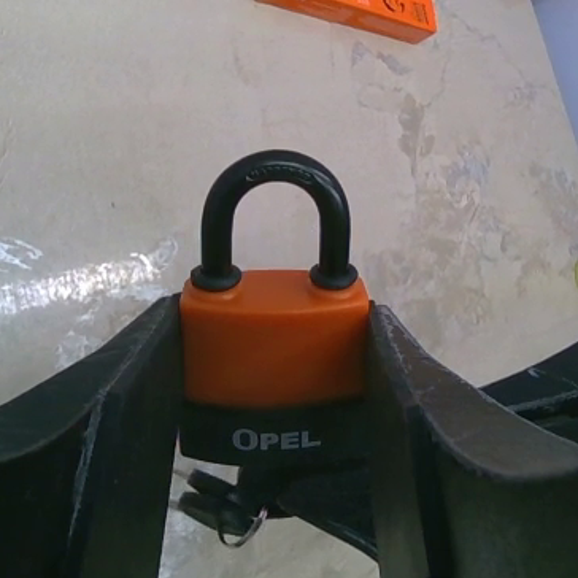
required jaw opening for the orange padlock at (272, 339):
0.041 m
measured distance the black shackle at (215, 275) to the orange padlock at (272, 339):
0.019 m
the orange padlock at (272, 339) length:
0.067 m
